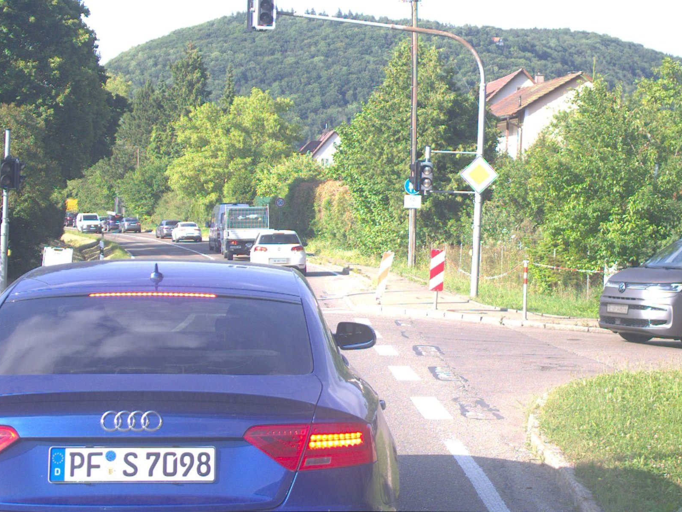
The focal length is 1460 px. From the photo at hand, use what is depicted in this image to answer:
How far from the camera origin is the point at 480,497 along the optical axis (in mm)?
8579

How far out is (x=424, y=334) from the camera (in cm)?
2237

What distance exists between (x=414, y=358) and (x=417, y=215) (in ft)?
121

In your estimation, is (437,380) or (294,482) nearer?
(294,482)

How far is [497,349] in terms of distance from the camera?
65.0 feet

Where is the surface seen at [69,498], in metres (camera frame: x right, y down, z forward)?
(-0.86, 0.76, 4.64)

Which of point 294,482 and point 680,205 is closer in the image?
point 294,482

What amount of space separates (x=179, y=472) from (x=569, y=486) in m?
4.67

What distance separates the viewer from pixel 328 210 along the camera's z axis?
78.8 metres

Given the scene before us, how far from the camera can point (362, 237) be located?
225 ft

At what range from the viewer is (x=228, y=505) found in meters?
4.59

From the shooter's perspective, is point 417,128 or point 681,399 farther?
point 417,128

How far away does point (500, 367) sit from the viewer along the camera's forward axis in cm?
1711

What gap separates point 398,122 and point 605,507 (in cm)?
4585

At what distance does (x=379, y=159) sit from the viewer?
181 ft

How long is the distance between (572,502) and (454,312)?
1773 centimetres

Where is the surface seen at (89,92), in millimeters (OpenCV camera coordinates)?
(-12828, -8295, 74549)

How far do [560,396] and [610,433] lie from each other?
2671mm

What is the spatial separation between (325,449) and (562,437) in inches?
221

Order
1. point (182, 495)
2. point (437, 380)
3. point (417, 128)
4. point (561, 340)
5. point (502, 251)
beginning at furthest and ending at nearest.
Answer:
point (417, 128), point (502, 251), point (561, 340), point (437, 380), point (182, 495)

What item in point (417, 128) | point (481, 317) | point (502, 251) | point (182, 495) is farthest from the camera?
point (417, 128)

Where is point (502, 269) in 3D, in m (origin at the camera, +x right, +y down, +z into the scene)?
(4.64, 0.38, 41.90)

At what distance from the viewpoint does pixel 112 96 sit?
73569 millimetres
